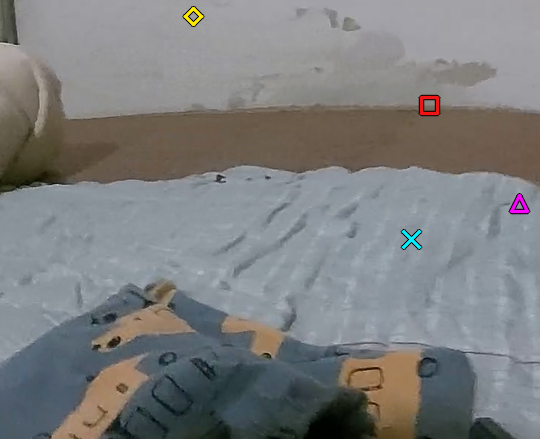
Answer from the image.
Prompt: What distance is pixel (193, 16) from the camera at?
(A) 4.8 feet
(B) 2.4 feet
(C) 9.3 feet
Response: (A) 4.8 feet

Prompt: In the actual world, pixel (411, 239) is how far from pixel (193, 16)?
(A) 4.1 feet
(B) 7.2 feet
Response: (A) 4.1 feet

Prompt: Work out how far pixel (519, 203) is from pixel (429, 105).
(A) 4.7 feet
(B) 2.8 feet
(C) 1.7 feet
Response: (B) 2.8 feet

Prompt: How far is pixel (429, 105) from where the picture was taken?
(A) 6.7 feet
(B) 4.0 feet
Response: (B) 4.0 feet

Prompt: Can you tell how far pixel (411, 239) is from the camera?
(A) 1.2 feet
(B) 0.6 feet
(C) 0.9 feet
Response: (A) 1.2 feet

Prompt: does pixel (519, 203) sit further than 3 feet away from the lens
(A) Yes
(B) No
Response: (B) No

